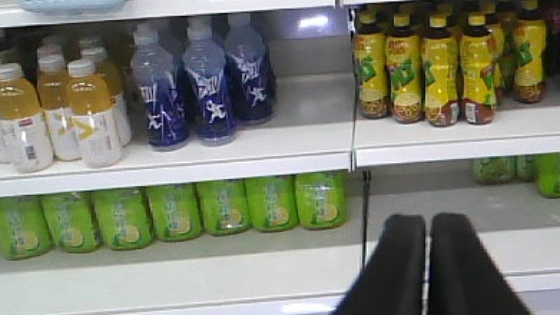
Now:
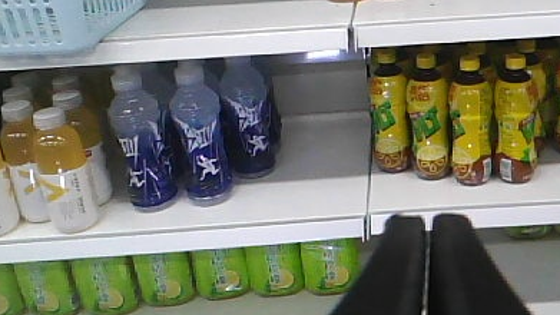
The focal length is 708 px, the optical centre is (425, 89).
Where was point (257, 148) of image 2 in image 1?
[256, 98]
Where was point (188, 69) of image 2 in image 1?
[199, 26]
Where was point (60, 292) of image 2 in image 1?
[84, 229]
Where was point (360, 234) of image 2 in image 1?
[346, 165]
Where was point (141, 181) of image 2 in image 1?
[158, 123]
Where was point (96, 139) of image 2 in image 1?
[119, 89]
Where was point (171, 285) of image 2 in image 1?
[181, 222]
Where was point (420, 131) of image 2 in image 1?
[397, 80]
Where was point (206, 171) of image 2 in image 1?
[215, 115]
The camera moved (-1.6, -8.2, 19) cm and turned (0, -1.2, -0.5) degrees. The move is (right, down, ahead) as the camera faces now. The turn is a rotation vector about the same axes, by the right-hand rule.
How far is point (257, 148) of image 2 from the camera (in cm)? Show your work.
Match in image 1: (256, 98)
Lens distortion: small
Corrected for the turn = (256, 98) rotated by (0, 1.2, 0.5) degrees = (272, 97)
Parallax in y = 97 - 148 = -51 px
Pixels from centre = 97 - 89 = 8 px
Depth = (focal length · move down - pixels from centre · move ahead) / parallax = (708 · (-8.2) - 8 · 19) / (-51) = (-5805.6 - 152) / (-51) = -5957.6 / (-51) = 116.8 cm
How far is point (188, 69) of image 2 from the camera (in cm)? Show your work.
Match in image 1: (199, 26)
Lens distortion: small
Corrected for the turn = (199, 26) rotated by (0, 1.2, 0.5) degrees = (216, 25)
Parallax in y = 25 - 69 = -44 px
Pixels from centre = 25 - 89 = -64 px
Depth = (focal length · move down - pixels from centre · move ahead) / parallax = (708 · (-8.2) - (-64) · 19) / (-44) = (-5805.6 - (-1216)) / (-44) = -4589.6 / (-44) = 104.3 cm
